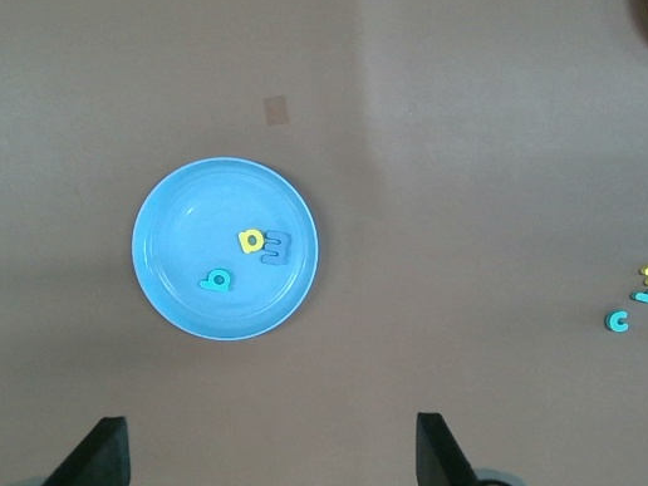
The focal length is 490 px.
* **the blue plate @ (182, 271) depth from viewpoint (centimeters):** 53.6
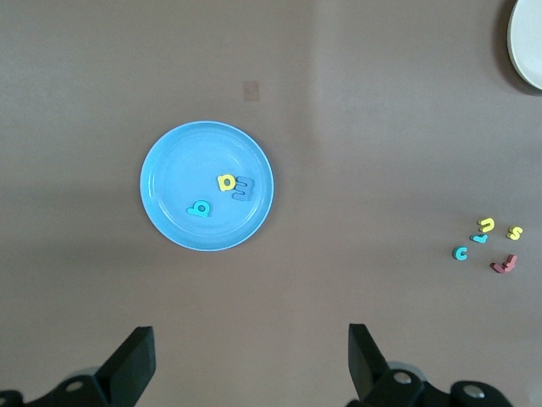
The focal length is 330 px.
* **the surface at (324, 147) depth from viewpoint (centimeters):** 52.8
